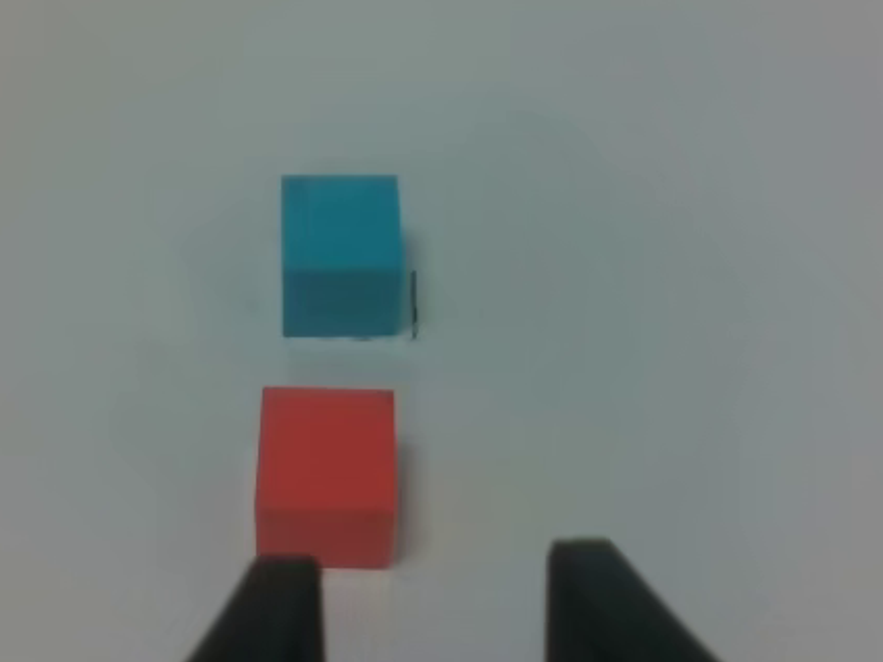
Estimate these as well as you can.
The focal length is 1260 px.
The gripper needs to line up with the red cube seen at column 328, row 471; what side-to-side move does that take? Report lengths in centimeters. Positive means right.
-1.1
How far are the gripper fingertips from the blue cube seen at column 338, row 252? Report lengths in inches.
11.8
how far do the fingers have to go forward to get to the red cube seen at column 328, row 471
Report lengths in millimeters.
220
